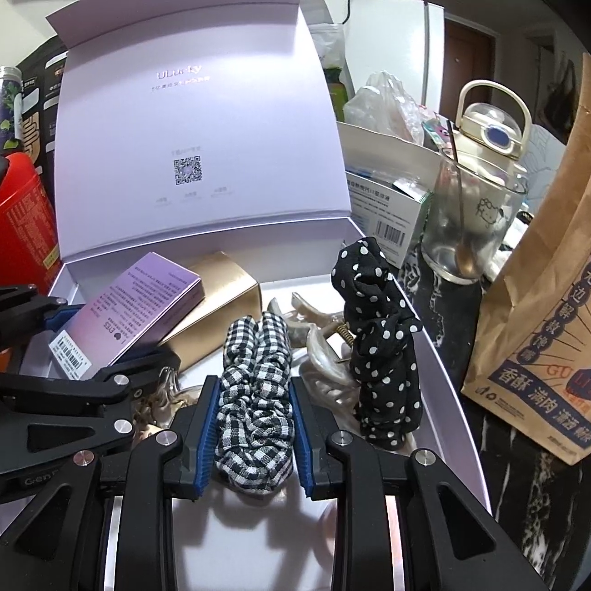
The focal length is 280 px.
Query: In the real world, how wide is the checked scrunchie at (255, 387), in centimeters?
Result: ~2.8 cm.
Query: depth check: the lilac gift box at (443, 403) vs the counter at (455, 309), which is farther
Result: The counter.
Query: The gold carton at (223, 291) and the polka-dot scrunchie at (383, 341): which one is nearer to the camera?
Result: The polka-dot scrunchie.
Query: What's the range from the camera to the checked scrunchie at (255, 387), in centimeters?
Result: ~10.6 cm.
